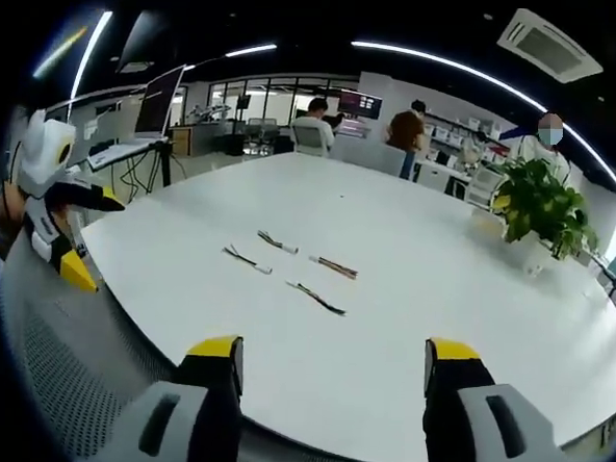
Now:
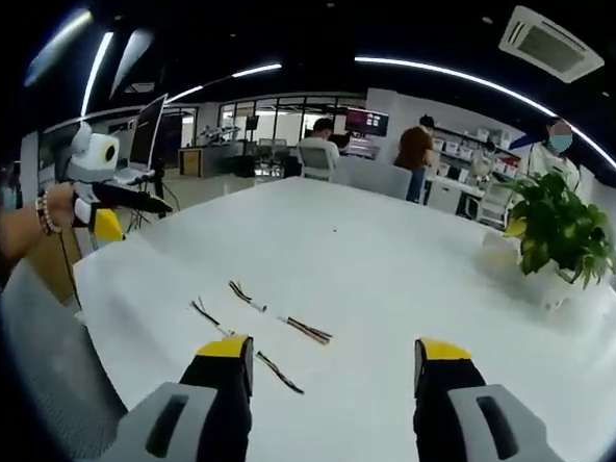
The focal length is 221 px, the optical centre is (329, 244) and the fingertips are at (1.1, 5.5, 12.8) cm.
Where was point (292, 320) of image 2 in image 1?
[322, 259]
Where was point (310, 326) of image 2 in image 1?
[339, 264]
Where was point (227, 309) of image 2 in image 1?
[260, 253]
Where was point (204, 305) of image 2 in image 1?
[237, 250]
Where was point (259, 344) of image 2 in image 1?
[298, 279]
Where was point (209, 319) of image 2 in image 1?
[245, 261]
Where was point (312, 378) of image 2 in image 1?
[349, 303]
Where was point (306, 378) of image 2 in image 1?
[343, 302]
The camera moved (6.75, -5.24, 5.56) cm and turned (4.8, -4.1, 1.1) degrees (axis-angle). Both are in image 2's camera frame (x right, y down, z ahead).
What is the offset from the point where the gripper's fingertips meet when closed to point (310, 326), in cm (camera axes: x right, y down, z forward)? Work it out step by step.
In image 1: (339, 264)
Lens distortion: small
With the camera's turn undone = (339, 264) rotated by (-4.8, 4.1, -1.1) degrees = (356, 283)
Parallax in x = 356 - 310 = 46 px
Pixels from centre = 356 - 329 = 27 px
Depth = (focal length * move right - pixels from centre * move ahead) / parallax = (221 * 6.75 - 27 * 5.56) / 46 = (1491.75 - 150.12) / 46 = 1341.63 / 46 = 29.2 cm
Right of the camera ~ -2.6 cm
Down from the camera ~ 11.3 cm
Offset = (right, down, depth) - fingertips = (-2.6, 11.3, 29.2) - (1.1, 5.5, 12.8) = (-3.7, 5.8, 16.4) cm
Would the fingertips close on that exact spot? no
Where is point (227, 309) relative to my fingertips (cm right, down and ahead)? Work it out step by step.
In image 1: (260, 253)
Lens distortion: too large to triangulate
Estimated depth ~ 29.6 cm
Right of the camera ~ -15.3 cm
Down from the camera ~ 9.7 cm
Offset = (right, down, depth) - fingertips = (-15.3, 9.7, 29.6) - (1.1, 5.5, 12.8) = (-16.4, 4.2, 16.8) cm
Would the fingertips close on that exact spot? no
